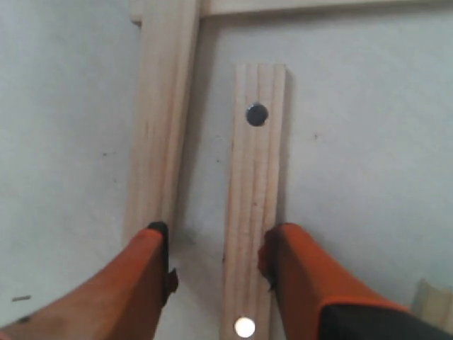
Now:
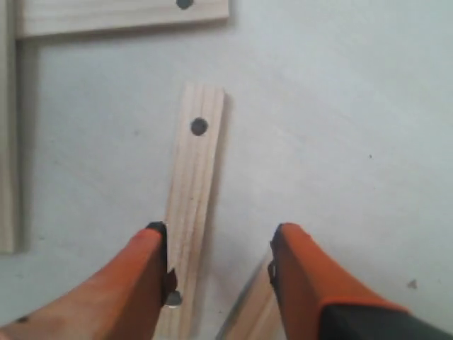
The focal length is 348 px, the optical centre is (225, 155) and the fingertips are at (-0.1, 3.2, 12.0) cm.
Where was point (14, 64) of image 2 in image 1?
[195, 45]
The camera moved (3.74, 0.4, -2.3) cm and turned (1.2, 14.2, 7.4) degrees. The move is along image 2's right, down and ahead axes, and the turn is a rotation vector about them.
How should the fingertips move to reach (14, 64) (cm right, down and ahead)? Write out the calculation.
In image 1: (195, 45)
Lens distortion: small
Corrected for the turn = (195, 45) rotated by (-1.2, -14.2, -7.4) degrees = (90, 57)
Disparity in x = 90 - 14 = 76 px
Pixels from centre = 90 - 225 = -135 px
Depth = (focal length * move right - pixels from centre * move ahead) / disparity = (348 * 3.74 - (-135) * (-2.3)) / 76 = (1301.52 - 310.5) / 76 = 991.02 / 76 = 13.0 cm
Right of the camera = (x - centre x) * depth / focal length = (14 - 225) * 13.0 / 348 = -7.9 cm
Down from the camera = (y - centre y) * depth / focal length = (64 - 155) * 13.0 / 348 = -3.4 cm
From the fingertips = (right, down, depth) - fingertips = (-7.9, -3.4, 13.0) - (-0.1, 3.2, 12.0) = (-7.8, -6.6, 1.0) cm
Would closing now pinch that exact spot? no
